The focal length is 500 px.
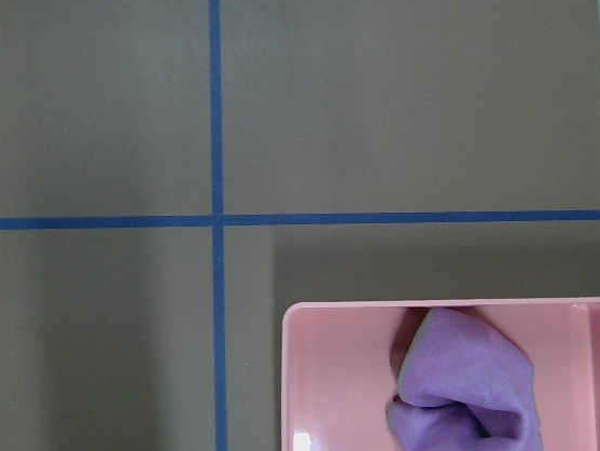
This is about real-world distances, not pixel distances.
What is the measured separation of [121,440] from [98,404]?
3.7 cm

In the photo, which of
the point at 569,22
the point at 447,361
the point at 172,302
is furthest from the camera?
the point at 569,22

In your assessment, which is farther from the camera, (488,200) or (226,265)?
(488,200)

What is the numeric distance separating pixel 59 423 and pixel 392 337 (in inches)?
11.88

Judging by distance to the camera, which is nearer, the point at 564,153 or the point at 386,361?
the point at 386,361

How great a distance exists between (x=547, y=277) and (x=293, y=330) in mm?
255

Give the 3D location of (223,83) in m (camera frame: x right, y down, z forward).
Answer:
(-0.071, -0.132, 0.468)

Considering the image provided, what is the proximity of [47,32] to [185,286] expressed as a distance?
0.855 ft

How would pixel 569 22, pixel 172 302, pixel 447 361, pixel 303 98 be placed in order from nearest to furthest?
pixel 447 361 → pixel 172 302 → pixel 303 98 → pixel 569 22

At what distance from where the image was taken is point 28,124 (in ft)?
1.460

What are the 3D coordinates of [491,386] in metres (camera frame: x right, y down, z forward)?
(0.150, 0.126, 0.387)

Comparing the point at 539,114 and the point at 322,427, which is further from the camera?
the point at 539,114

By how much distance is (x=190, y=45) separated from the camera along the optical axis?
1.535 ft

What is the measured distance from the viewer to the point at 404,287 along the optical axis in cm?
46.9

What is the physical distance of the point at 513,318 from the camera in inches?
18.73

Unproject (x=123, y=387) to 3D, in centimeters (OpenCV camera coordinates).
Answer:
(-15.4, 14.2, 43.3)

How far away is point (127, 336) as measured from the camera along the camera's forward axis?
438 millimetres

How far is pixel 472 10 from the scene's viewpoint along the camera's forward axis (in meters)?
0.503

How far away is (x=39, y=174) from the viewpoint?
44.2 centimetres

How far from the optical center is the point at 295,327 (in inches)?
17.79

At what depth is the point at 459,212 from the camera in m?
0.482

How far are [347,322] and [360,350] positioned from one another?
2.8 centimetres

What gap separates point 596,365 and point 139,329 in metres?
0.431
